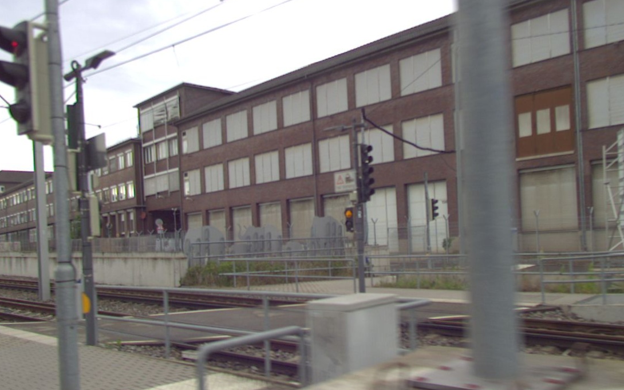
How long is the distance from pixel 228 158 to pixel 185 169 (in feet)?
25.4

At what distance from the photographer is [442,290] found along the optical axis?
14584 mm

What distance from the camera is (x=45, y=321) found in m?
11.4

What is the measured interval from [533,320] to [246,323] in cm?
519

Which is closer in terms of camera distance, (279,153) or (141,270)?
(141,270)

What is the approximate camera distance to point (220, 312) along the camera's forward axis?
12243 millimetres

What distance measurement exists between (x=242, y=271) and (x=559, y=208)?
2270 cm

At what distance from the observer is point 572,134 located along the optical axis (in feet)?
110

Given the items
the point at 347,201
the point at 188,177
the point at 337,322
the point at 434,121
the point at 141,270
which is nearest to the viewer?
the point at 337,322

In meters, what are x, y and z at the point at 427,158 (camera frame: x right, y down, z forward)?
(7.88, -2.39, 39.84)

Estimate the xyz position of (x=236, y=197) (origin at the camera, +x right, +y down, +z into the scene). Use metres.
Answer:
(-7.27, 0.27, 54.34)

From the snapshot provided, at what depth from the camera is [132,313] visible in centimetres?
1406

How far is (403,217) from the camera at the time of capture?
4112 cm

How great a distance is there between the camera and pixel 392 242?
42141 millimetres

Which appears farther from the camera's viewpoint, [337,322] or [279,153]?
[279,153]

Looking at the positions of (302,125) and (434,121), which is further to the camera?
(302,125)

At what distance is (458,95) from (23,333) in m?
9.65

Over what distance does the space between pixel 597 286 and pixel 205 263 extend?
1300 centimetres

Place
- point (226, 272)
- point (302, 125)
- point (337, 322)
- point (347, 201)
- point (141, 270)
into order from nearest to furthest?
point (337, 322) → point (226, 272) → point (141, 270) → point (347, 201) → point (302, 125)

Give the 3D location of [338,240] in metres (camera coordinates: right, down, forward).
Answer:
(1.21, 2.07, 26.63)

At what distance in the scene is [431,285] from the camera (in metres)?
15.9

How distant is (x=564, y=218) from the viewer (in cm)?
3407

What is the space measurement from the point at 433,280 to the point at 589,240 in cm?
2032
